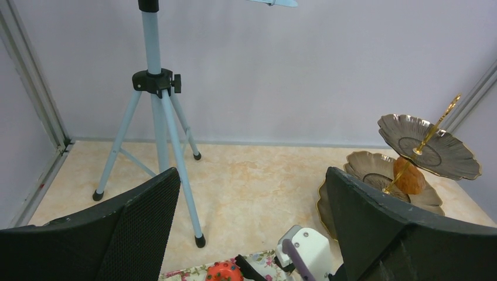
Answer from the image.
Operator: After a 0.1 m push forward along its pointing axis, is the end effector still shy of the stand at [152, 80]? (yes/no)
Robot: yes
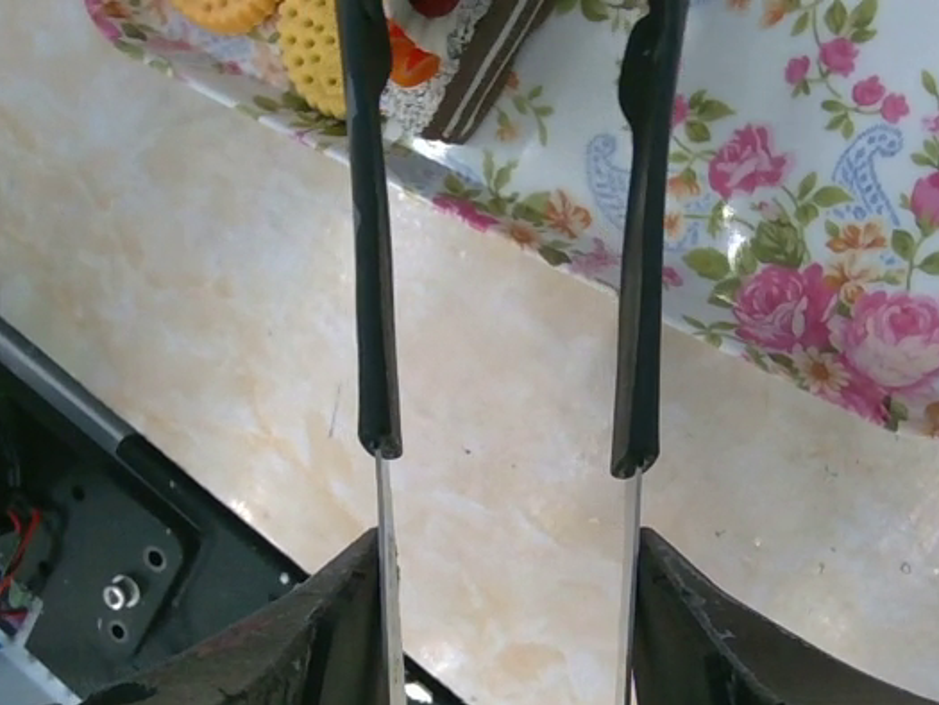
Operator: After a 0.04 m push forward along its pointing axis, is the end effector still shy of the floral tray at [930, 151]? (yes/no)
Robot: yes
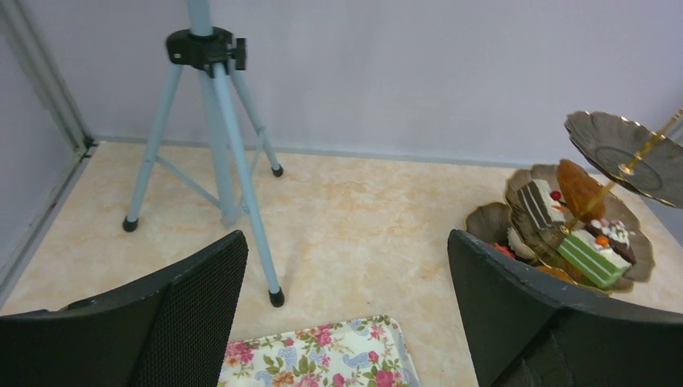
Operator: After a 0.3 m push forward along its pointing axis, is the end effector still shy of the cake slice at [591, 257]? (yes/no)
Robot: no
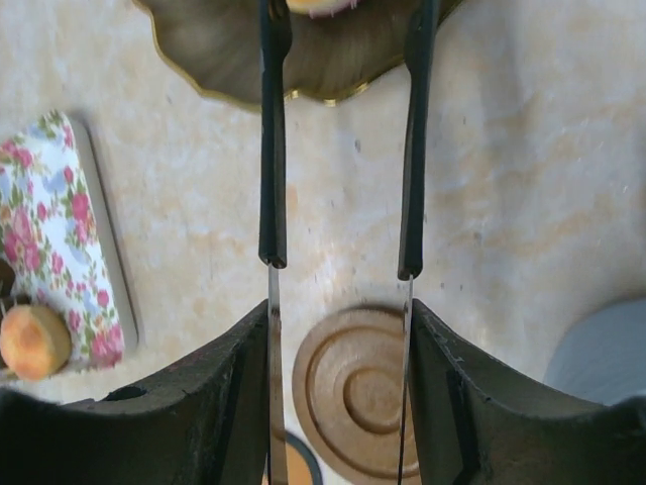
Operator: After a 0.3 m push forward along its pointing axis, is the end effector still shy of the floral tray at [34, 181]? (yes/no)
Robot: no
